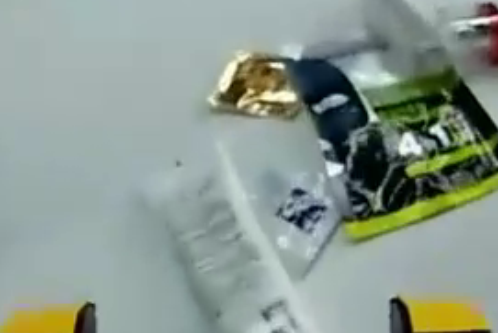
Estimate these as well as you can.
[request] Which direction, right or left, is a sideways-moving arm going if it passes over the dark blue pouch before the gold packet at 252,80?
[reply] left
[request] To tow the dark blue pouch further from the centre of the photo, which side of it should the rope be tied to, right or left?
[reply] right
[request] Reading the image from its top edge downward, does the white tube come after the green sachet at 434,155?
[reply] yes
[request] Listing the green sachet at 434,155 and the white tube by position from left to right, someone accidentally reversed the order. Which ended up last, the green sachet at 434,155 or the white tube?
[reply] the white tube
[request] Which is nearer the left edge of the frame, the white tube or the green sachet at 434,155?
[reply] the white tube
